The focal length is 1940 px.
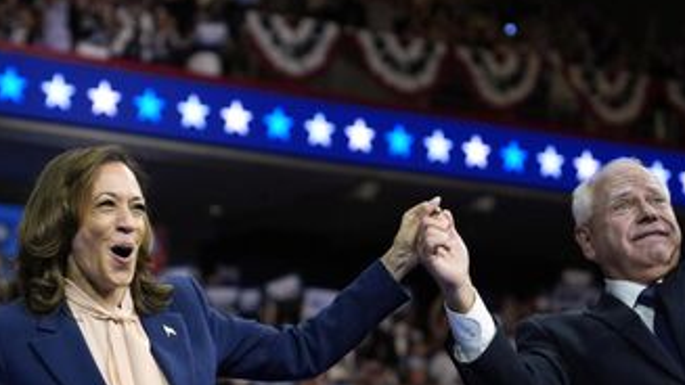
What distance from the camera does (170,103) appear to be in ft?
49.2

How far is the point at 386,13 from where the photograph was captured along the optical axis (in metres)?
17.1

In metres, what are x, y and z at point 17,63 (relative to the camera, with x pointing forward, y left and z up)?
(14.47, 2.42, 0.96)

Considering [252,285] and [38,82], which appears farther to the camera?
[252,285]

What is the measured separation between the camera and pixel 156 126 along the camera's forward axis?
14.9 metres

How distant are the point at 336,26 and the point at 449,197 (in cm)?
242

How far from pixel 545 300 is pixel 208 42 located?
352 cm

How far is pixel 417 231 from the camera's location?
3453mm

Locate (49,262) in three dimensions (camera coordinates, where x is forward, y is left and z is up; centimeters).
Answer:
(326, 49, -12)

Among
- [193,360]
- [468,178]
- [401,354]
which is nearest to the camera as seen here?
[193,360]

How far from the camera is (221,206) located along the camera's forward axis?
18316 millimetres

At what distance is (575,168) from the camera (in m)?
17.2

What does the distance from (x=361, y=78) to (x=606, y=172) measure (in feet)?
43.1

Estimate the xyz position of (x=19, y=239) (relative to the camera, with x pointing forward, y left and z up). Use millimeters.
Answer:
(3262, 545, -79)

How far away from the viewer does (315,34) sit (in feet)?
52.8

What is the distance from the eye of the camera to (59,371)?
3125 mm

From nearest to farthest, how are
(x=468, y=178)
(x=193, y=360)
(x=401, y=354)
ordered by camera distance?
(x=193, y=360), (x=401, y=354), (x=468, y=178)

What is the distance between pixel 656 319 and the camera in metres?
3.53

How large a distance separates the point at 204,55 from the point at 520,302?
430 centimetres

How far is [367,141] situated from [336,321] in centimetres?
1286

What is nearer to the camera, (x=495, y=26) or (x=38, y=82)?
(x=38, y=82)

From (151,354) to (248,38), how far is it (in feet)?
41.3

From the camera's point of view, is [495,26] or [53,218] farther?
[495,26]
